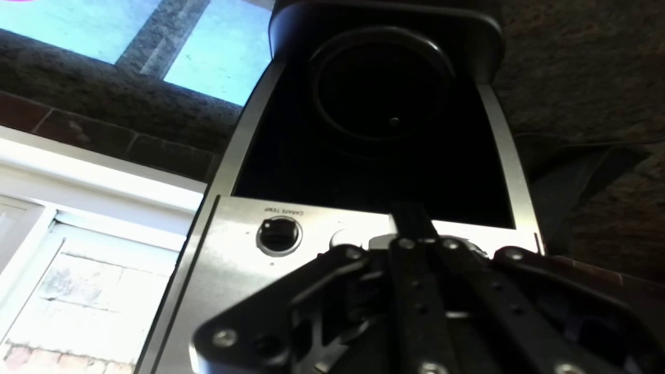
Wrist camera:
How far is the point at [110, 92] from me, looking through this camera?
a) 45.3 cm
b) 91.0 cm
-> a)
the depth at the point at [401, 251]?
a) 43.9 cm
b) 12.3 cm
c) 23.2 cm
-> b)
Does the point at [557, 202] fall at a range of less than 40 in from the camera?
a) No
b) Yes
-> b)
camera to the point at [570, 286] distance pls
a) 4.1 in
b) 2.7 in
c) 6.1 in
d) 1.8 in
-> a)
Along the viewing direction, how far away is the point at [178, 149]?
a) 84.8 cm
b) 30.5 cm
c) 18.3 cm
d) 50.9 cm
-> d)
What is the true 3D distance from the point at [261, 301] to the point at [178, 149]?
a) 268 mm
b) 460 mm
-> b)
